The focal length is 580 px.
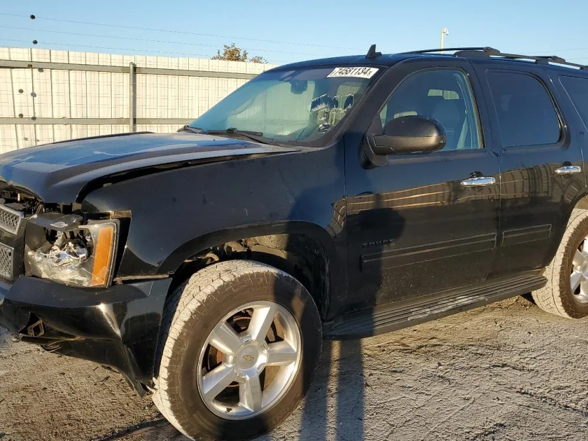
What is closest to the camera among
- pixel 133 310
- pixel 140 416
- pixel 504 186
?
pixel 133 310

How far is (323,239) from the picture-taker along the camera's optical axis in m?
3.04

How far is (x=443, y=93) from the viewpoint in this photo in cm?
384

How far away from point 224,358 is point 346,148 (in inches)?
50.4

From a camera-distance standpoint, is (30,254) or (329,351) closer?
(30,254)

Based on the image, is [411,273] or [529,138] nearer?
[411,273]

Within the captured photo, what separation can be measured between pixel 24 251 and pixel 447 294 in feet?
8.26

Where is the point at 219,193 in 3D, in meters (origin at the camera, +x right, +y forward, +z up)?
(-0.34, 2.69, 0.12)

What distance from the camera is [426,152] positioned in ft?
11.2

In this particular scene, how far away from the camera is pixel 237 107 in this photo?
13.7 feet

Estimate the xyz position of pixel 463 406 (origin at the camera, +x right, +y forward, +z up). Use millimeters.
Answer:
(934, 3167, -1023)

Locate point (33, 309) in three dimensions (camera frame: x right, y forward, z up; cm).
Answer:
(-112, 250, -38)

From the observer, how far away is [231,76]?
41.7 ft

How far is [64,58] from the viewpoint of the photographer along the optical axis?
10868 millimetres

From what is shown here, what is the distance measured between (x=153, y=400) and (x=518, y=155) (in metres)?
2.84

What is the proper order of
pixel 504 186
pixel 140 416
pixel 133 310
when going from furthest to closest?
pixel 504 186 → pixel 140 416 → pixel 133 310

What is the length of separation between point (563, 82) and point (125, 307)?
12.6 ft

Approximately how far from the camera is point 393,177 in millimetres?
3291

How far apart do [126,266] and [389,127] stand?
1655mm

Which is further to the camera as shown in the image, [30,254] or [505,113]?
[505,113]

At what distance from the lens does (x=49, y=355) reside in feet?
12.4

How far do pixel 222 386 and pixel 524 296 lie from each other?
3391mm

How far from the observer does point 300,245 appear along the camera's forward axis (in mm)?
3138
